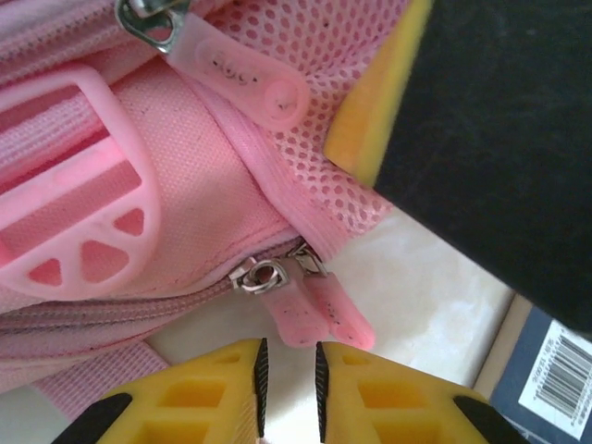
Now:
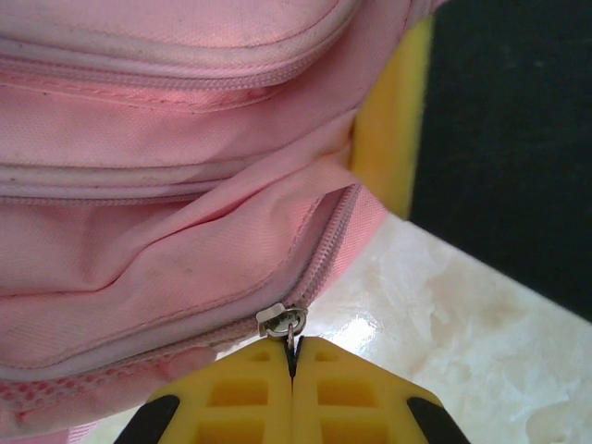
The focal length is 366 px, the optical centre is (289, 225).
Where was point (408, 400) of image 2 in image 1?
on the gripper
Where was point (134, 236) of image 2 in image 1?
out of view
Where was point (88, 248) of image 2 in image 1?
out of view
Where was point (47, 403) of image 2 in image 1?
out of view
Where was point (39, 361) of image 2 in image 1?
out of view
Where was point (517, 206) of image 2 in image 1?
on the gripper
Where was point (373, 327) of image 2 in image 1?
out of view
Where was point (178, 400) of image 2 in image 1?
on the gripper
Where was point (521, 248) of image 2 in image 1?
on the gripper
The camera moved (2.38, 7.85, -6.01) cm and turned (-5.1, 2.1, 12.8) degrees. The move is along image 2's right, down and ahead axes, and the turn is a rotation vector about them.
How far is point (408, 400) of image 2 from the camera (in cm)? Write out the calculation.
Same point in image 1: it moves with the camera, so can't triangulate
Depth ≈ 6.2 cm
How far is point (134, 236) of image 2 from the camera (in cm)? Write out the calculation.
Same point in image 1: out of view, so can't triangulate
Depth ≈ 11.8 cm
